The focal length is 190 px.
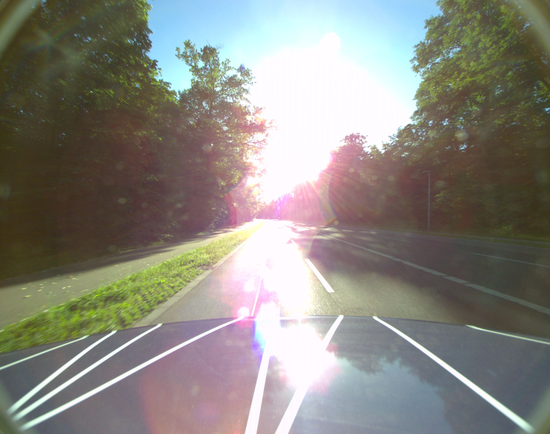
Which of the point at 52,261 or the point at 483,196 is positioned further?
the point at 483,196

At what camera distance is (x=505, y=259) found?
6420 millimetres

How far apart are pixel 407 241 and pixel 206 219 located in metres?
17.5

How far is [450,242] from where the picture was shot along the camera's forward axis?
32.7 feet

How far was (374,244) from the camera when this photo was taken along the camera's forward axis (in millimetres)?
10612

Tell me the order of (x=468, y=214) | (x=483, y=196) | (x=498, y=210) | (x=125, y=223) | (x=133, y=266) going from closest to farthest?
(x=133, y=266) → (x=125, y=223) → (x=498, y=210) → (x=483, y=196) → (x=468, y=214)

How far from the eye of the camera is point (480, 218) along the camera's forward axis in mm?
15601

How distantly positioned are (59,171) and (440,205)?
90.9 ft

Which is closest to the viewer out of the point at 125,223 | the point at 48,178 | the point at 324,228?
the point at 48,178

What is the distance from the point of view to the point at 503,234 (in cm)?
1291

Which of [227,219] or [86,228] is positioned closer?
[86,228]

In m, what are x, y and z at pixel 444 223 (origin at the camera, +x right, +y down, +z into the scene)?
(16.79, 0.45, 19.22)

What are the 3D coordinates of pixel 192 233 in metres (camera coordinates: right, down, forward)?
(-8.10, 1.42, 18.74)

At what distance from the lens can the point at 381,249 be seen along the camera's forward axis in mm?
9024

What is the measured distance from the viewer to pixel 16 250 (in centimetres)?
704

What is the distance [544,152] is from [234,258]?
19679mm

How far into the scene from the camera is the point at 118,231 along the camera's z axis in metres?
10.2

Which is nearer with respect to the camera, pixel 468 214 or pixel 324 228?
pixel 468 214

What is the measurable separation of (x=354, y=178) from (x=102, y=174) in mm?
33399

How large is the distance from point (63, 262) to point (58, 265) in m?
0.65

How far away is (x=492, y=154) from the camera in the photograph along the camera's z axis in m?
14.4

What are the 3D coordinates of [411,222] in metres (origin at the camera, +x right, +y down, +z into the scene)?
(15.88, 0.43, 22.66)

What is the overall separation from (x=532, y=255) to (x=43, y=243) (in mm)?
18659
